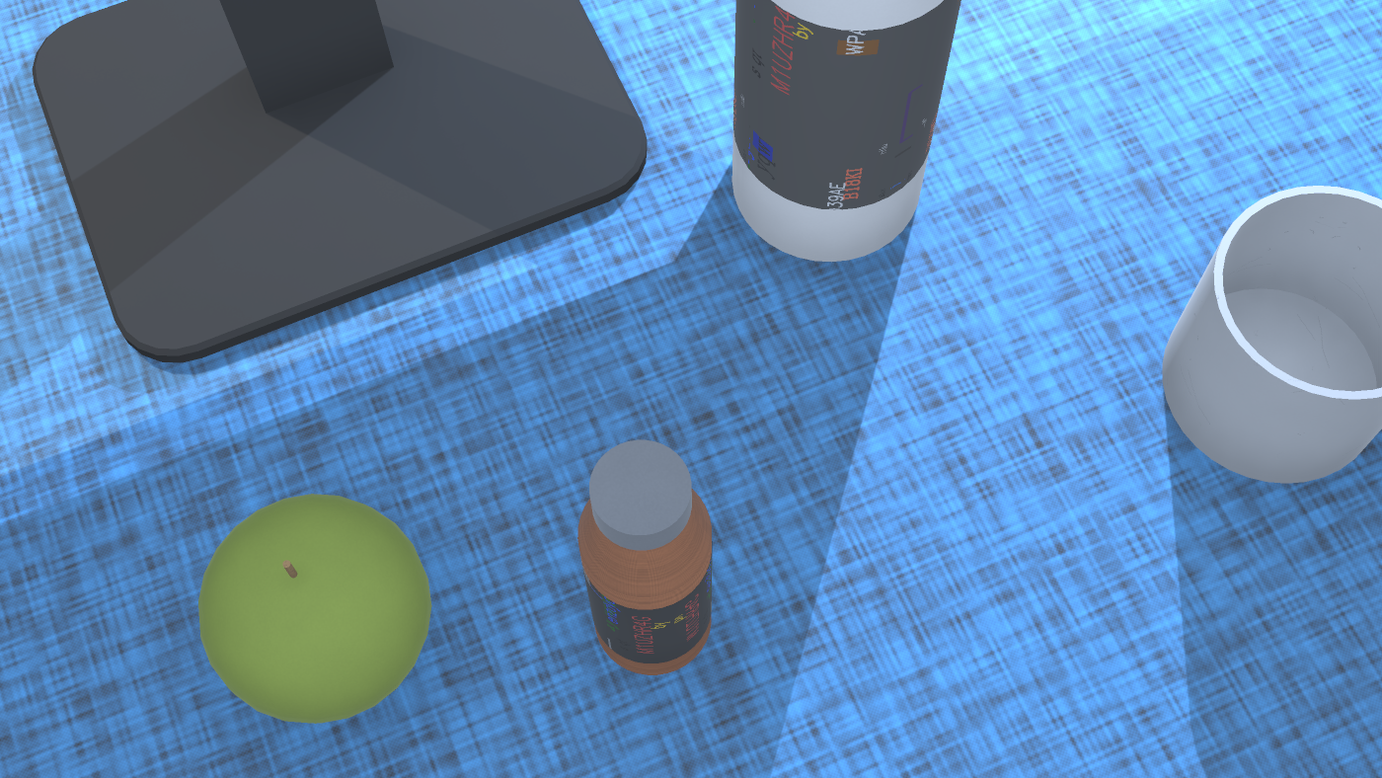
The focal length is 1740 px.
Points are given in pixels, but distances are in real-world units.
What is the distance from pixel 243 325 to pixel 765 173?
207mm

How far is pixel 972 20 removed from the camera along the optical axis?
0.733 metres

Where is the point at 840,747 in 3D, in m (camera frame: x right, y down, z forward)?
(0.052, 0.125, 0.605)

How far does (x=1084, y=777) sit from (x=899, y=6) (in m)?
0.269

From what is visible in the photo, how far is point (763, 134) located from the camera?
2.051ft

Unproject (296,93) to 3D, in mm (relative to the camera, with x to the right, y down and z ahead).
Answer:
(-159, -119, 702)

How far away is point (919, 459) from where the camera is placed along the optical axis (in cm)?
65.0

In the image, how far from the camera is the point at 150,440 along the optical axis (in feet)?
2.153

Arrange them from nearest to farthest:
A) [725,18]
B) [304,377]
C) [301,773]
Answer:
[301,773]
[304,377]
[725,18]

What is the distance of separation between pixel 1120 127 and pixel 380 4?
31.0cm

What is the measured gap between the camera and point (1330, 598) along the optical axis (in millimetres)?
626

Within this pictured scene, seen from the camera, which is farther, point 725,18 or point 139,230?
point 725,18

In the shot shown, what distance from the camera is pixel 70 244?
0.692m

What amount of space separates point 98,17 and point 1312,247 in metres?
0.494

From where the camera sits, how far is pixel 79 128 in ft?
2.306

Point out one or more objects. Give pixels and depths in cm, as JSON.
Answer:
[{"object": "bottle", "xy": [647, 559], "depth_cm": 52.2}]

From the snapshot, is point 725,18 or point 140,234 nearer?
point 140,234

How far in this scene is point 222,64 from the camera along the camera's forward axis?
0.715 metres
